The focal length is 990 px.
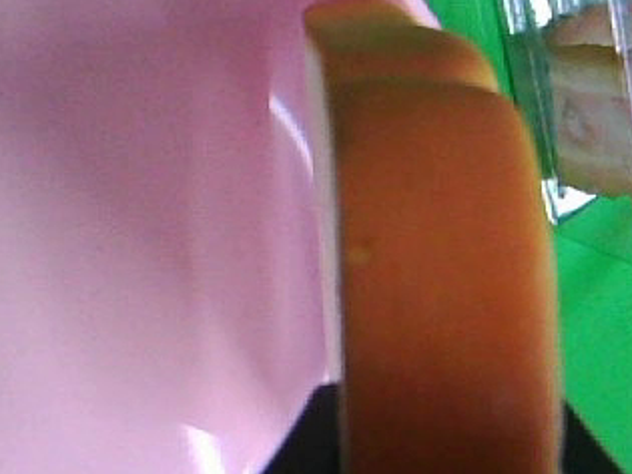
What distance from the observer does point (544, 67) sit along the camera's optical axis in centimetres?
25.9

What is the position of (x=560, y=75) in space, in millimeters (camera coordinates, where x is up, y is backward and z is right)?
(43, -254, 64)

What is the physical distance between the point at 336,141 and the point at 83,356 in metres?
0.128

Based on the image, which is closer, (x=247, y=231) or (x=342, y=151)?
(x=342, y=151)

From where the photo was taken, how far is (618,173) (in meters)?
0.250

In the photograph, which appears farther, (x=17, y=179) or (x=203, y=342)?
(x=203, y=342)

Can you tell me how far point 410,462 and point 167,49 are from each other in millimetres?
132

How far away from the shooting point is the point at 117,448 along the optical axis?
0.211 metres

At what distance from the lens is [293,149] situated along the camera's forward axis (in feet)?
0.709

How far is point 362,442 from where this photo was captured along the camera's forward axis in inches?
3.16

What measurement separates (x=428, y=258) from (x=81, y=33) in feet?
0.403

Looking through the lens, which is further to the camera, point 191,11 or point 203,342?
point 203,342

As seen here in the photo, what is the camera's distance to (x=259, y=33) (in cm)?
20.0

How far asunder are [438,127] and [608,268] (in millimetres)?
241

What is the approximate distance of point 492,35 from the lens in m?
0.260

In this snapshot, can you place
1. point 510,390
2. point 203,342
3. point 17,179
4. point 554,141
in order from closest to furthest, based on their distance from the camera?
point 510,390, point 17,179, point 203,342, point 554,141

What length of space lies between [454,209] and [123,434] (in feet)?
0.475

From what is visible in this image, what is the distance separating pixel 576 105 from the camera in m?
0.253

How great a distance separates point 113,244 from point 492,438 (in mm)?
133

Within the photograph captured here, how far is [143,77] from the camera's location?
194 millimetres

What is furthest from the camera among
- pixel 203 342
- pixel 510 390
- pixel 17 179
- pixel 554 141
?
pixel 554 141

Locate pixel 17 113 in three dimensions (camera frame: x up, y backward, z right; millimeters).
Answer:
(22, -184, -53)

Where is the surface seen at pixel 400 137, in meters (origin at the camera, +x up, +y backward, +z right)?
(0.009, -0.085, 0.007)
